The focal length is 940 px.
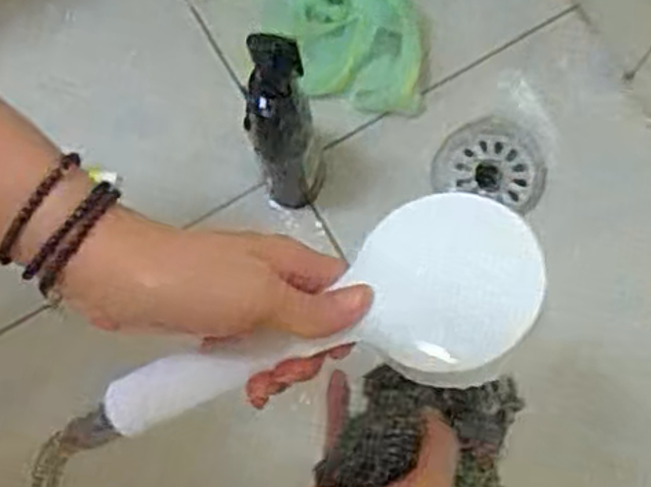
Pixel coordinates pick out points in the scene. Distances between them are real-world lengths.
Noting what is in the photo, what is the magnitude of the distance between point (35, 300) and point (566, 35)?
51.8 cm

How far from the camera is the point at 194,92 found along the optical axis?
827 millimetres

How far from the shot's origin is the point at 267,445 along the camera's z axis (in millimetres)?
796

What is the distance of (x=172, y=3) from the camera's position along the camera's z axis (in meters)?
0.835

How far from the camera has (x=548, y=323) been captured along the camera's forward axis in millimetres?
851

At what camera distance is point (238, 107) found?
2.711 ft

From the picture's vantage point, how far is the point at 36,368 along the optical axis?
2.717 ft

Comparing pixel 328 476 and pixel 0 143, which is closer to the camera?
pixel 0 143

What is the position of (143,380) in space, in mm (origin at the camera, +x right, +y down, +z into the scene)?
(-84, 64, 451)

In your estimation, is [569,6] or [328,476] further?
[569,6]

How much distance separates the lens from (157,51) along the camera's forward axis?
0.821 m

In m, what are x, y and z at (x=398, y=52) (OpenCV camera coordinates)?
(0.064, -0.165, 0.807)

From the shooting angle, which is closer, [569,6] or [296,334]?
[296,334]

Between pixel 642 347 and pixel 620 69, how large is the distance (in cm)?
24.9

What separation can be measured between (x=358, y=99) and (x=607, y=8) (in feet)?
0.759

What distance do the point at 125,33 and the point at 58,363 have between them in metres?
0.289

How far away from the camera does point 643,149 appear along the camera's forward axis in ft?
2.665

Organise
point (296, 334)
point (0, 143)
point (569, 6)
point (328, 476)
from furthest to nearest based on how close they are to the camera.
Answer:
point (569, 6) → point (328, 476) → point (296, 334) → point (0, 143)

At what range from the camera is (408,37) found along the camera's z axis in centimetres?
80.4

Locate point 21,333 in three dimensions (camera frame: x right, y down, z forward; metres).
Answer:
(-0.257, 0.077, 0.829)

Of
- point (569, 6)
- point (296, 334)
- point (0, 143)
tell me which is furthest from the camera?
point (569, 6)

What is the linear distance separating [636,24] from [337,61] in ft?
0.855

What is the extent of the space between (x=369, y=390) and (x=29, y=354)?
42.5cm
